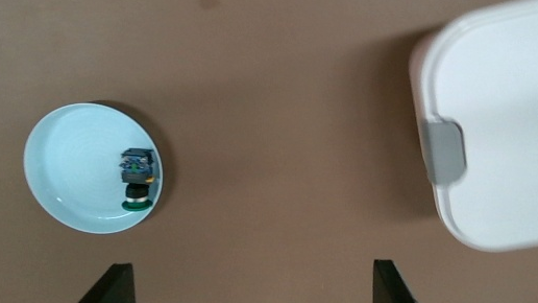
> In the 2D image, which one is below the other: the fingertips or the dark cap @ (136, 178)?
the fingertips
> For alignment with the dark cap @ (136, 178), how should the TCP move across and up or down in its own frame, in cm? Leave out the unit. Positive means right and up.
[-17.9, -5.1]
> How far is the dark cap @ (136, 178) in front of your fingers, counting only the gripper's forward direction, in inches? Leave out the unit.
14.0
